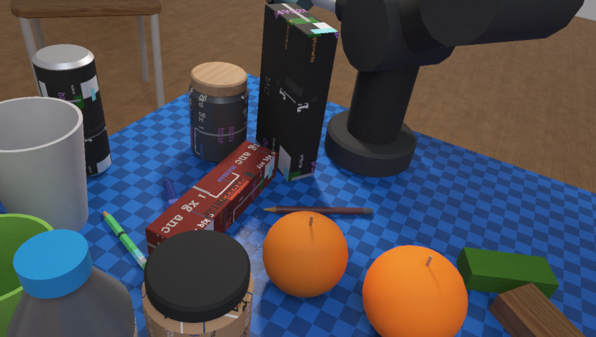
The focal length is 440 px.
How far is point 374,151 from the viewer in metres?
0.524

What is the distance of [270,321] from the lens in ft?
1.193

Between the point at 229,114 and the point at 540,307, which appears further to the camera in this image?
the point at 229,114

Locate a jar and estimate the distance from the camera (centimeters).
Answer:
[198,286], 26.2 centimeters

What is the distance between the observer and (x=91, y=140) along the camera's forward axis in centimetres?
45.3

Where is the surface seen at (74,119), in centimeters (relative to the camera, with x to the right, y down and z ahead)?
(-19.9, -4.4, 38.9)

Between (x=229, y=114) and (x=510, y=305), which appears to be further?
(x=229, y=114)

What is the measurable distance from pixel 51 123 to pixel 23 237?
0.406 ft

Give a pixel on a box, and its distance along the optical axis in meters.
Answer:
(294,86), 0.450 meters

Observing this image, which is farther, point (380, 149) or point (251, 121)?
point (251, 121)

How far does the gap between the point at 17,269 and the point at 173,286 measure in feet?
0.295

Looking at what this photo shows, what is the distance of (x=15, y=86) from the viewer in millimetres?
1814

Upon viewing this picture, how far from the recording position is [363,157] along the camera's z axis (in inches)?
20.53

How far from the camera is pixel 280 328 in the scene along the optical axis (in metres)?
0.360

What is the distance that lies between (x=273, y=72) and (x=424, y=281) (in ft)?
0.906

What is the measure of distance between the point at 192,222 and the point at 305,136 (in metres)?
0.160

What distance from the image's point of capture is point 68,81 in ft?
1.335

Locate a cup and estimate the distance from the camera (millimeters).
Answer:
(45, 168), 348 millimeters

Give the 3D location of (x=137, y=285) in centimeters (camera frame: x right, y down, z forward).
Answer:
(-13.9, 10.1, 37.7)

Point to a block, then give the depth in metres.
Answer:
[504,271], 0.410 metres

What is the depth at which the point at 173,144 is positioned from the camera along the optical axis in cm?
54.6
